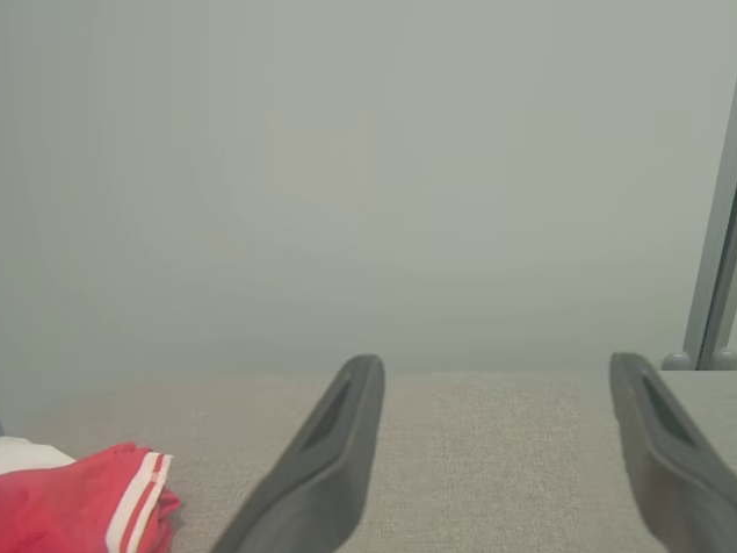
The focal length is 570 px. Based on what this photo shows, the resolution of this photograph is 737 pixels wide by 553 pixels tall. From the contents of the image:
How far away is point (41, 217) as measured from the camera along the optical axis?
76.6cm

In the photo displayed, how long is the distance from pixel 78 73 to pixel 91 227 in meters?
0.170

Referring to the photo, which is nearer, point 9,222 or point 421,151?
point 421,151

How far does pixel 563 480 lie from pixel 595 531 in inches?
1.83

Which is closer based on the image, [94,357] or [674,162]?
[674,162]

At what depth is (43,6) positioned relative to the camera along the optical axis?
2.241 feet

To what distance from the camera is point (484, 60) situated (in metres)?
0.647

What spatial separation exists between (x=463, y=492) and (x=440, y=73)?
0.486m

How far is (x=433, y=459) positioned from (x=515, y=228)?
41.4cm

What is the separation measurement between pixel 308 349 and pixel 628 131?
49.4 cm

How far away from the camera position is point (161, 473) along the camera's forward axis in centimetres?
32.8

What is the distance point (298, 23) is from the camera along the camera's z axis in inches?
25.96

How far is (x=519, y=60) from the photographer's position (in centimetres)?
64.1

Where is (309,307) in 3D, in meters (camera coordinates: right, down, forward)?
(-0.073, 0.041, 0.772)

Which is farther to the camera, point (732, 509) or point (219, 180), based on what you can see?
point (219, 180)

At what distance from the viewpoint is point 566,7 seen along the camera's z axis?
616 millimetres

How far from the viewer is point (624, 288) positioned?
0.714 meters

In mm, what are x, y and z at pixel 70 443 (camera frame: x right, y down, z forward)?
(-205, 118, 442)

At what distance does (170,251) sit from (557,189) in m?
0.477

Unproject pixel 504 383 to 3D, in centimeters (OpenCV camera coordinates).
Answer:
(11.2, 9.0, 46.1)

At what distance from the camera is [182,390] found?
500mm

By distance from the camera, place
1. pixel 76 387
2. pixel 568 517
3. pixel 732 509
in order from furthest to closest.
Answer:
pixel 76 387 > pixel 568 517 > pixel 732 509

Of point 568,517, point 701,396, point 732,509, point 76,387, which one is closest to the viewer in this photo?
point 732,509
